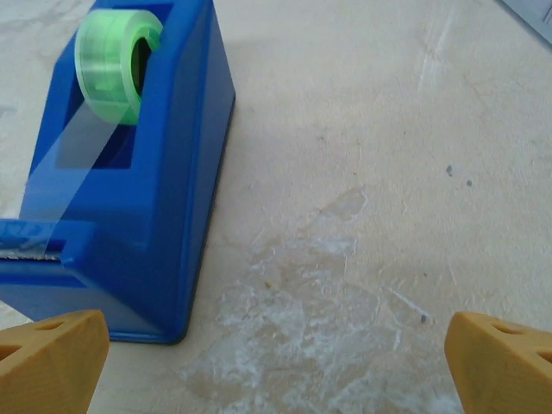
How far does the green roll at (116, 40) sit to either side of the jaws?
5.8cm left, more or less.
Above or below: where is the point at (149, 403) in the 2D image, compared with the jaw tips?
The point at (149, 403) appears below the jaw tips in the 2D image.
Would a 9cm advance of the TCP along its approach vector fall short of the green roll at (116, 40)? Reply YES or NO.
NO
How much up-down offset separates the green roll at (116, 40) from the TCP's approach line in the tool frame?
Go 7.1cm up.
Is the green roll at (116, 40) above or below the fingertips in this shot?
The green roll at (116, 40) appears above the fingertips in the shot.
